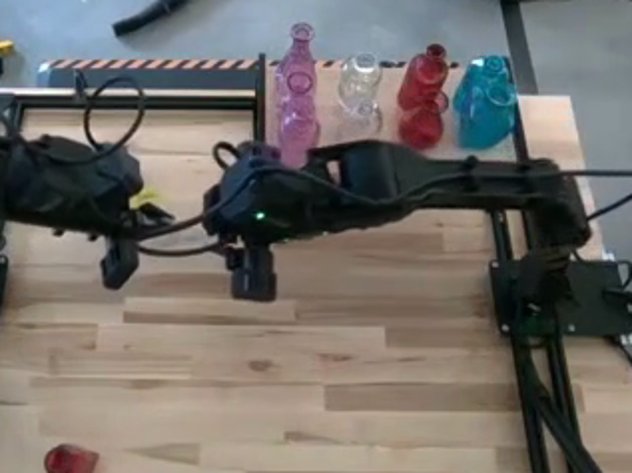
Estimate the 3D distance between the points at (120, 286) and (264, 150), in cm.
22.2
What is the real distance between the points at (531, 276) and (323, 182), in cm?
47.4
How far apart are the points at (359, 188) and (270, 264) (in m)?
0.185
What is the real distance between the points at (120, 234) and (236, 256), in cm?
13.3
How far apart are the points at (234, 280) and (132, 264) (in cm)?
11.1
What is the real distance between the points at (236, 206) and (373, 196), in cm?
12.6
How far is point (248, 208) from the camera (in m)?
0.579
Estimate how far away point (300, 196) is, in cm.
59.7
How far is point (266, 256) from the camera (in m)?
0.726
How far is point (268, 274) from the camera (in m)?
0.707
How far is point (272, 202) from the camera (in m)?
0.581
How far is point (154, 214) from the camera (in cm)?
76.7
